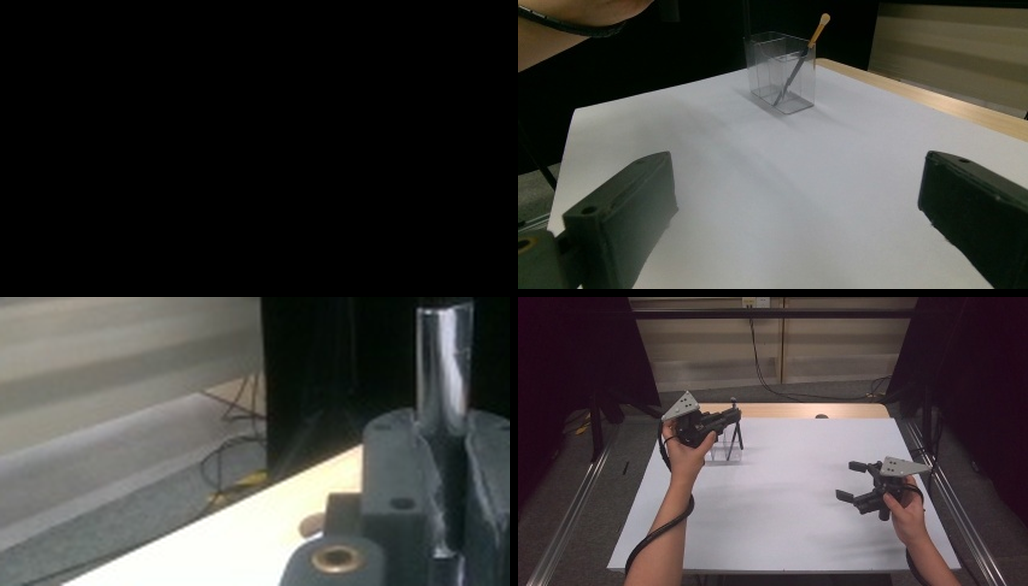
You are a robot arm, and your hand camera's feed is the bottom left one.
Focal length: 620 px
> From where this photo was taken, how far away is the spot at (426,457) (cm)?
8.8
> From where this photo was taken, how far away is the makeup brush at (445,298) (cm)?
8.7
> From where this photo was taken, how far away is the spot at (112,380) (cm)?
168.6
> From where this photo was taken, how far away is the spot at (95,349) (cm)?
162.4
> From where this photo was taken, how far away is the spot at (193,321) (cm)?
181.1
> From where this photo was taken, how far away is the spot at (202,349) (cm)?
186.7
